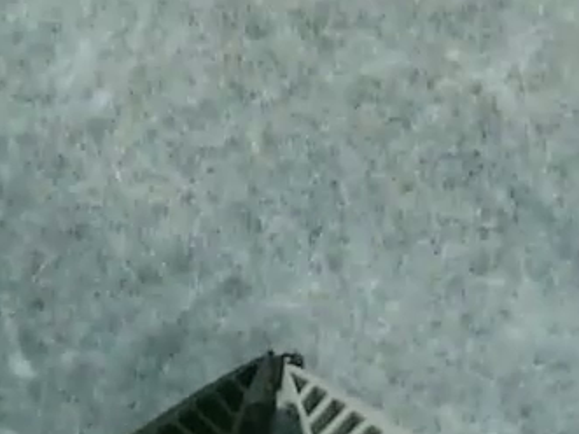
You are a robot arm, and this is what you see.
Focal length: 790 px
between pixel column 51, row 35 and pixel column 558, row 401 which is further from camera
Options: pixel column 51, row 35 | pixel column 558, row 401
pixel column 51, row 35

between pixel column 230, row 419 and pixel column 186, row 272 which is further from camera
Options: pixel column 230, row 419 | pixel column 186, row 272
pixel column 186, row 272

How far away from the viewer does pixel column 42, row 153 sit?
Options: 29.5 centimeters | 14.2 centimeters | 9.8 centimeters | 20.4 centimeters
14.2 centimeters

